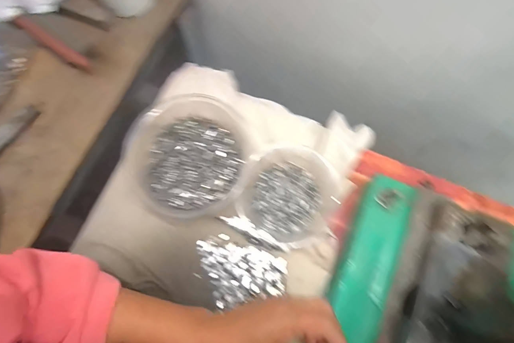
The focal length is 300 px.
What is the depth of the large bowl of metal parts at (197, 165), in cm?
36.8
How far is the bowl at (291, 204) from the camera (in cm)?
37.7
